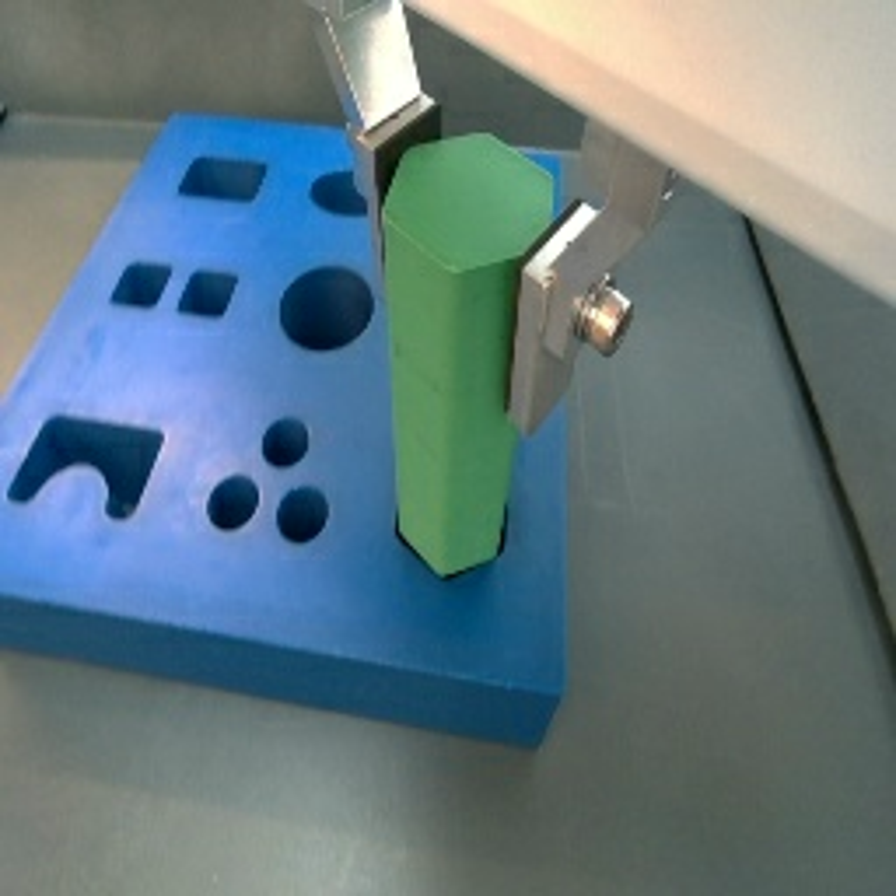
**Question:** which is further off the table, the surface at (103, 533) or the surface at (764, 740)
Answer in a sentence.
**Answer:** The surface at (103, 533) is higher.

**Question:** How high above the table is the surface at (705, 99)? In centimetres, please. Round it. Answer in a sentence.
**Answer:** Its height is 18 cm.

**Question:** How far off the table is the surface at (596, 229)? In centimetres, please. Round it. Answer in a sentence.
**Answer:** Its height is 15 cm.

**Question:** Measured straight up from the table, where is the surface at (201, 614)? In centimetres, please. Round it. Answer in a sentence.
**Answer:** It's 5 cm up.

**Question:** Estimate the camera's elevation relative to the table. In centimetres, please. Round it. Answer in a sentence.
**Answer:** It's 22 cm up.

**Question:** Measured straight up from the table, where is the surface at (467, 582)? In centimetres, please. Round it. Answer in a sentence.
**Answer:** It's 5 cm up.

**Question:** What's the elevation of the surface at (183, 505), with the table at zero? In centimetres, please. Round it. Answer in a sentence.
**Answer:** It's 5 cm up.

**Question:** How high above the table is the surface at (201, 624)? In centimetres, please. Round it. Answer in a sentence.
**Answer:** It's 5 cm up.

